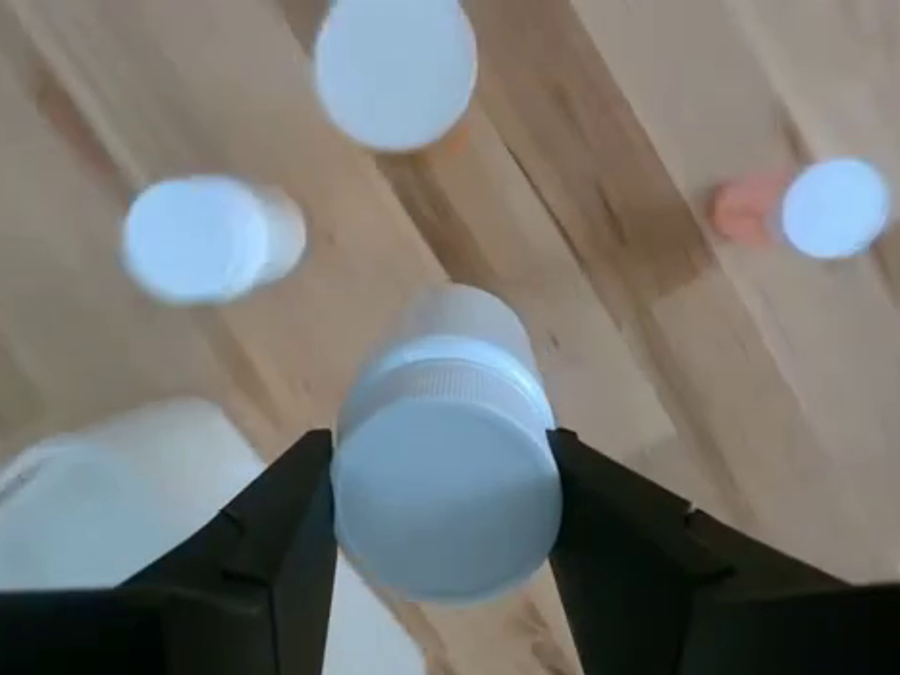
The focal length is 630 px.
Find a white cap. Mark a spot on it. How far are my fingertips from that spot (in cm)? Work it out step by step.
Where the fingertips would meet: at (446, 456), depth ≈ 10.9 cm
White cap: at (396, 45), depth ≈ 16.8 cm
Forward = object depth - fingertip depth = 16.8 - 10.9 = 5.9 cm
Right of the fingertips ≈ -0.8 cm
Down from the fingertips ≈ -10.0 cm
Total distance = √(forward² + right² + down²) = √(5.9² + (-0.8)² + (-10.0)²) = 11.6 cm
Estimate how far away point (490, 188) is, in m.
0.235
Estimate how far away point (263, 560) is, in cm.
6.4
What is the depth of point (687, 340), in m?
0.238
